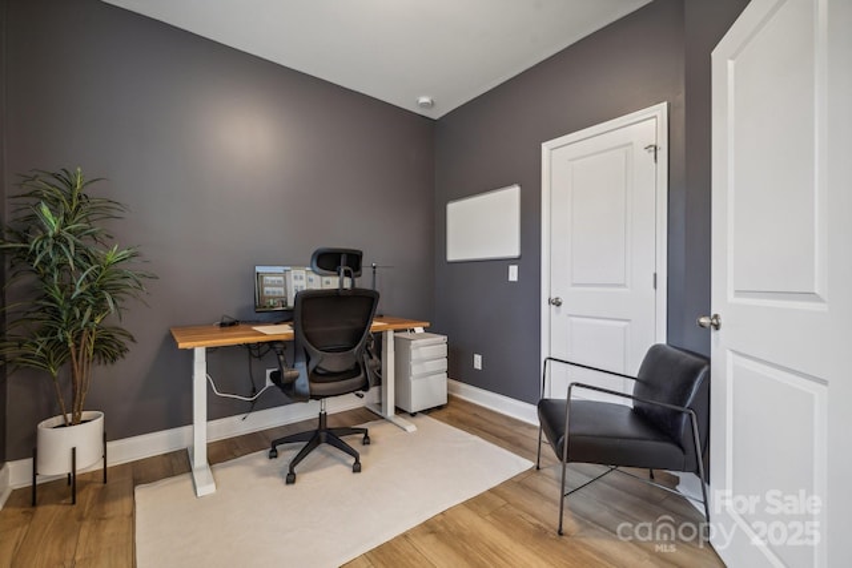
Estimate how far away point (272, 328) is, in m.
2.230
